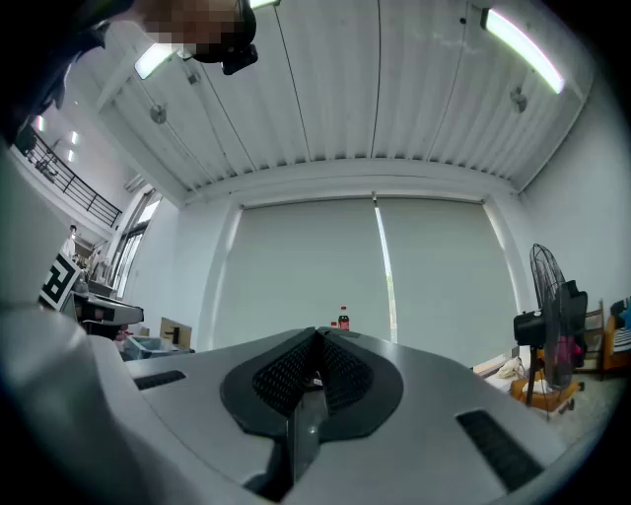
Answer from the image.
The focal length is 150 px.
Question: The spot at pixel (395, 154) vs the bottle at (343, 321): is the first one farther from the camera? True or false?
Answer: true

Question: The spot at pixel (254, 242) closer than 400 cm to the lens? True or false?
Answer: true

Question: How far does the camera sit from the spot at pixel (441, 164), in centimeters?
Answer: Close to 137 cm.

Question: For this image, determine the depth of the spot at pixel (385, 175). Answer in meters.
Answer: The depth is 1.49 m.

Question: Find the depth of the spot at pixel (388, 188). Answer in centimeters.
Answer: Around 154 cm.

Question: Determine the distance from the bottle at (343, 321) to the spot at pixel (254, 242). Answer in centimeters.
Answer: I'd say 129 cm.

